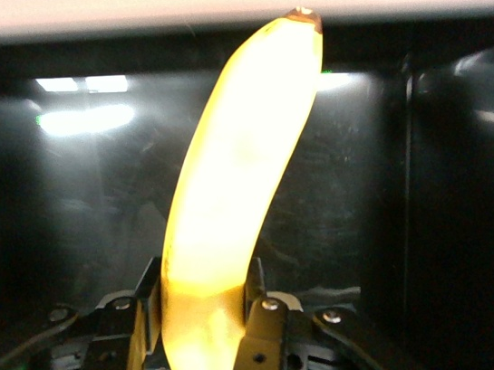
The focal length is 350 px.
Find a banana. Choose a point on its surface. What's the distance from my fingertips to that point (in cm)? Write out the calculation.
Where the fingertips would meet: pixel (204, 289), depth ≈ 16.4 cm
Banana: pixel (256, 111), depth ≈ 11.8 cm
Ahead = object depth - fingertip depth = 11.8 - 16.4 = -4.6 cm
Right of the fingertips ≈ 2.0 cm
Down from the fingertips ≈ -7.7 cm
Straight-line distance = √(ahead² + right² + down²) = √((-4.6)² + 2.0² + (-7.7)²) = 9.2 cm
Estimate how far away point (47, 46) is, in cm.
20.2
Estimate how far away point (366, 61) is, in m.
0.224
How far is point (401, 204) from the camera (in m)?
0.234
